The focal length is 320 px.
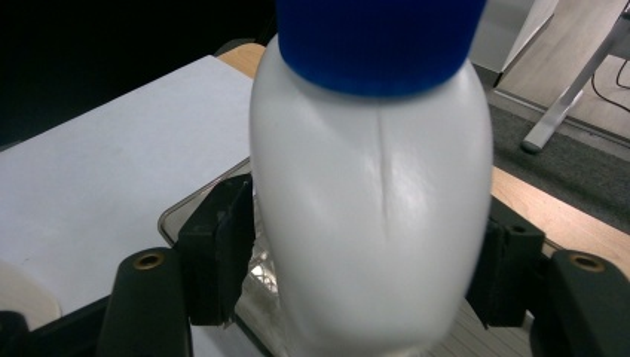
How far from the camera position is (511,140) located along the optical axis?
1245 millimetres

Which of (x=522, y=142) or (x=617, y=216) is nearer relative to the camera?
(x=617, y=216)

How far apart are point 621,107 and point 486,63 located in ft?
1.89

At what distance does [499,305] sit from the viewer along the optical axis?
0.07 m

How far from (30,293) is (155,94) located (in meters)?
0.26

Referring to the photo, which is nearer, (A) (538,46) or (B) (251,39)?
(B) (251,39)

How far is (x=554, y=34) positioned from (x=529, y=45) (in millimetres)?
249

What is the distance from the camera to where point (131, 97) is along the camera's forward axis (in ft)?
1.30

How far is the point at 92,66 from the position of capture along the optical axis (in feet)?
3.52

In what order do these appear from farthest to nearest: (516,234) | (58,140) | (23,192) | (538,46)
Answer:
(538,46) → (58,140) → (23,192) → (516,234)

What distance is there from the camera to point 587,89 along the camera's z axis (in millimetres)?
1439

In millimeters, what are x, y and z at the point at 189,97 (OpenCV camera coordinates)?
(-153, -99, 395)

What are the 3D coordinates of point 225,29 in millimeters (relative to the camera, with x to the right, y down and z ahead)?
(-386, -644, 1392)

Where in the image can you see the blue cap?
(379, 37)

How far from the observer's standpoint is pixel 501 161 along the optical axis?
1.18 m

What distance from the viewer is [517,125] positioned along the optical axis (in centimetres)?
129.7

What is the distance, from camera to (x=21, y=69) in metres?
0.94
